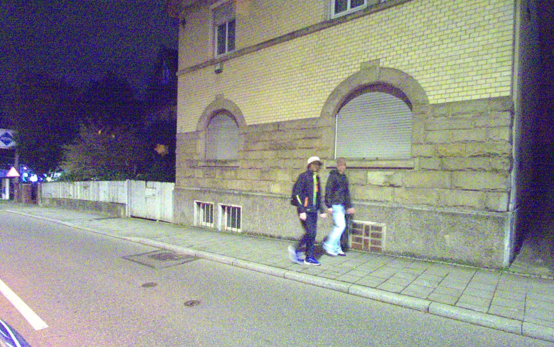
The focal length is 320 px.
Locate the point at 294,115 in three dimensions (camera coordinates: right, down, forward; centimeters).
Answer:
(42, -134, 767)

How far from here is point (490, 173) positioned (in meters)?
5.16

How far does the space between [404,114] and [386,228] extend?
2158 mm

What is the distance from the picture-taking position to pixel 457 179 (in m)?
5.48

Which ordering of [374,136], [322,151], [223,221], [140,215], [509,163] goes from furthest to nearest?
[140,215]
[223,221]
[322,151]
[374,136]
[509,163]

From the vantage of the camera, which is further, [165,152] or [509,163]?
[165,152]

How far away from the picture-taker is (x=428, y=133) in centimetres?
577

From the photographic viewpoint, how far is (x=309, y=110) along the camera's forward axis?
744 cm

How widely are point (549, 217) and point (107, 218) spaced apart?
15.9 m

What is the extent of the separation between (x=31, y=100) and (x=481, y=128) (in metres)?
33.1

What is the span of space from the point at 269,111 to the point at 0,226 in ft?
37.9

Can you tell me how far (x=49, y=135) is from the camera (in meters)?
26.6

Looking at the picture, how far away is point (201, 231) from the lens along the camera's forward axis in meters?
9.32

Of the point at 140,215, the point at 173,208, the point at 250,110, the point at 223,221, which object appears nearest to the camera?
the point at 250,110

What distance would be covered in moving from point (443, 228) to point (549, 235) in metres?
4.03

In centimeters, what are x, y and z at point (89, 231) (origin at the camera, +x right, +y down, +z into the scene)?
(-603, 182, 1009)

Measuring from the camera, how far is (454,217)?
543 centimetres

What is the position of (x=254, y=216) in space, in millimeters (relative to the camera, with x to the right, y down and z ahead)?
(-608, 1105, 8386)

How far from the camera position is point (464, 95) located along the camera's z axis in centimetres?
538

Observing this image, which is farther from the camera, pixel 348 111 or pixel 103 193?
pixel 103 193

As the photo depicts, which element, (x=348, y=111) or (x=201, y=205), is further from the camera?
(x=201, y=205)

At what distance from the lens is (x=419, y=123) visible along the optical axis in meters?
5.88

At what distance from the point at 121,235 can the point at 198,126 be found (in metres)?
3.86
